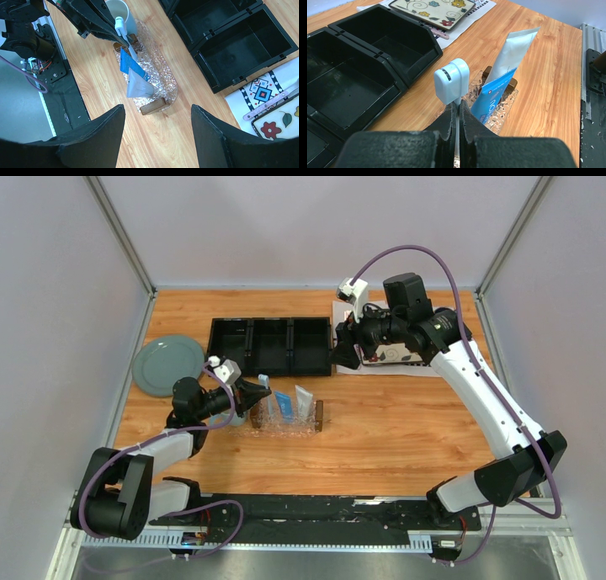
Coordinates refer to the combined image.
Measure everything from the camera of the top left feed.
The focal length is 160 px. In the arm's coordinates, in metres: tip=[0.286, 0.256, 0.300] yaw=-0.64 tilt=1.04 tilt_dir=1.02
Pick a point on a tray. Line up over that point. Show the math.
Tray: at (167, 81)
Spot straight below the gripper: (173, 112)
Gap right in the image ~ -0.014 m
Gap up in the image ~ 0.086 m
Image right, in the arm's axes = (cos(yaw), sin(yaw)) = (cos(-0.64), sin(-0.64)) = (0.802, -0.597)
Image up, in the arm's axes = (-sin(yaw), cos(yaw)) = (0.597, 0.802)
Move = gap right * image right + gap up * image up = -0.014 * (0.802, -0.597) + 0.086 * (0.597, 0.802) = (0.040, 0.077) m
New position = tip + move = (0.286, 0.256) + (0.040, 0.077) = (0.326, 0.333) m
Distance to move = sqrt(0.040**2 + 0.077**2) = 0.087 m
Lined up already (within 0.02 m)? 0.087 >= 0.02, so no
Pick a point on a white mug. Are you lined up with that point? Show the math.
White mug: at (120, 11)
Spot straight below the gripper: (173, 112)
Gap right in the image ~ -0.124 m
Gap up in the image ~ 0.257 m
Image right, in the arm's axes = (cos(yaw), sin(yaw)) = (cos(-0.64), sin(-0.64)) = (0.802, -0.597)
Image up, in the arm's axes = (-sin(yaw), cos(yaw)) = (0.597, 0.802)
Move = gap right * image right + gap up * image up = -0.124 * (0.802, -0.597) + 0.257 * (0.597, 0.802) = (0.054, 0.280) m
New position = tip + move = (0.286, 0.256) + (0.054, 0.280) = (0.340, 0.536) m
Distance to move = sqrt(0.054**2 + 0.280**2) = 0.285 m
Lined up (within 0.02 m)? 0.285 >= 0.02, so no
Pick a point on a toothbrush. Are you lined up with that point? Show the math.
Toothbrush: at (124, 32)
Spot straight below the gripper: (173, 112)
Gap right in the image ~ -0.071 m
Gap up in the image ~ 0.139 m
Image right, in the arm's axes = (cos(yaw), sin(yaw)) = (cos(-0.64), sin(-0.64)) = (0.802, -0.597)
Image up, in the arm's axes = (-sin(yaw), cos(yaw)) = (0.597, 0.802)
Move = gap right * image right + gap up * image up = -0.071 * (0.802, -0.597) + 0.139 * (0.597, 0.802) = (0.026, 0.154) m
New position = tip + move = (0.286, 0.256) + (0.026, 0.154) = (0.312, 0.410) m
Distance to move = sqrt(0.026**2 + 0.154**2) = 0.156 m
Lined up (within 0.02 m)? 0.156 >= 0.02, so no
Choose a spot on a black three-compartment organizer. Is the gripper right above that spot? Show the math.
Black three-compartment organizer: at (233, 41)
Spot straight below the gripper: (173, 112)
Gap right in the image ~ 0.160 m
Gap up in the image ~ 0.183 m
Image right, in the arm's axes = (cos(yaw), sin(yaw)) = (cos(-0.64), sin(-0.64)) = (0.802, -0.597)
Image up, in the arm's axes = (-sin(yaw), cos(yaw)) = (0.597, 0.802)
Move = gap right * image right + gap up * image up = 0.160 * (0.802, -0.597) + 0.183 * (0.597, 0.802) = (0.238, 0.051) m
New position = tip + move = (0.286, 0.256) + (0.238, 0.051) = (0.524, 0.307) m
Distance to move = sqrt(0.238**2 + 0.051**2) = 0.243 m
Lined up (within 0.02 m)? 0.243 >= 0.02, so no
